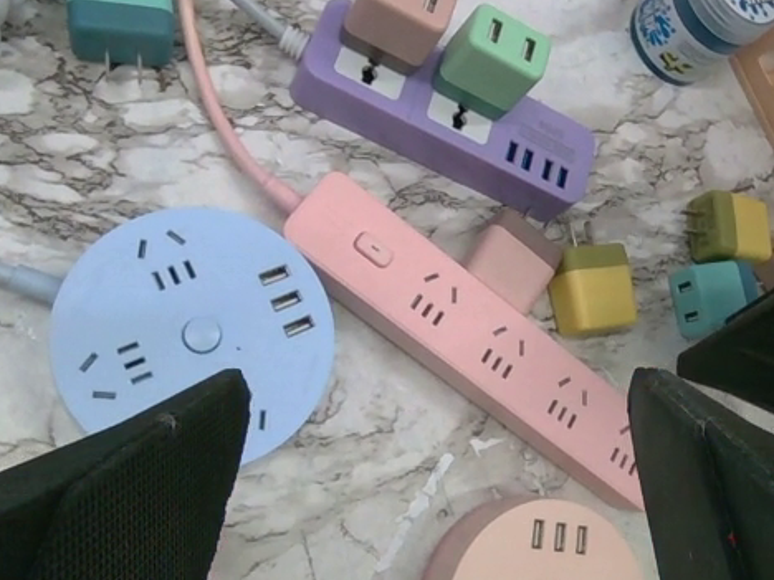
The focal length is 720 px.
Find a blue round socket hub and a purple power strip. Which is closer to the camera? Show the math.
Blue round socket hub: at (191, 298), depth ≈ 28.5 cm
Purple power strip: at (516, 157), depth ≈ 37.1 cm
Compare the depths: 28.5 < 37.1
Closer to the camera: blue round socket hub
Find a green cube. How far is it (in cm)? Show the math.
Location: (493, 63)
Endpoints: (467, 108), (517, 21)
Size in the image = √((517 - 467)² + (108 - 21)²) = 100 px
Physical size ≈ 4.9 cm
Distance = focal length × physical size / size in the image = 720 × 4.9 / 100 = 35.3 cm
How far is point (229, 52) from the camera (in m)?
0.347
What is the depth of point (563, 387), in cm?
35.2
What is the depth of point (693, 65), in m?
0.453
